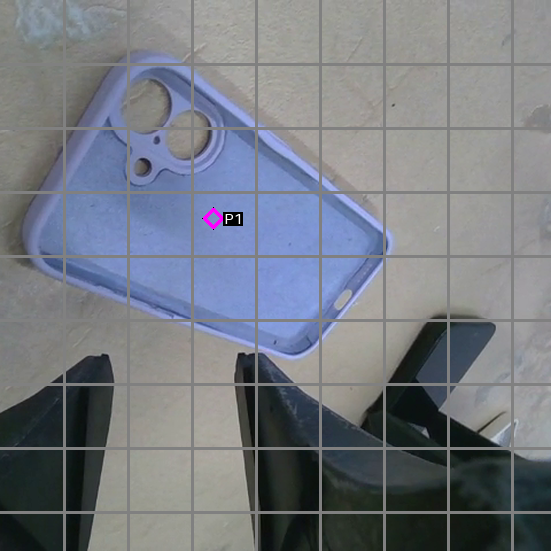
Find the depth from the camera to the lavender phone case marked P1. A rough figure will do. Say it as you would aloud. one hundred eighty-three millimetres
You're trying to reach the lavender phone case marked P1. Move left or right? right
